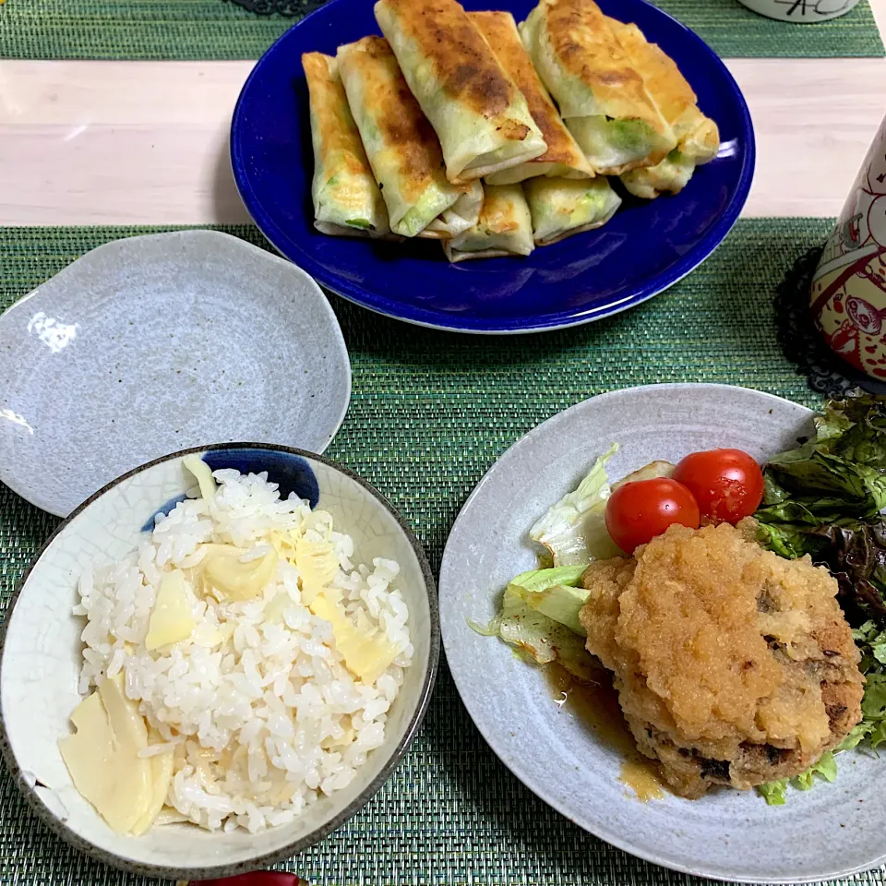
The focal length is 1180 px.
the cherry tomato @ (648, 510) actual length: 2.8 cm.
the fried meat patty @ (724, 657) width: 7.0 cm.
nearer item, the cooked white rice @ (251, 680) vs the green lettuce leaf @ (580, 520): The cooked white rice.
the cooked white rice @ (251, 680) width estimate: 8.9 cm.
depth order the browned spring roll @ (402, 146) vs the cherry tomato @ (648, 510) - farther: The browned spring roll.
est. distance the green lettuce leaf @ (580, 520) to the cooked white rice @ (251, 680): 11.8 cm.
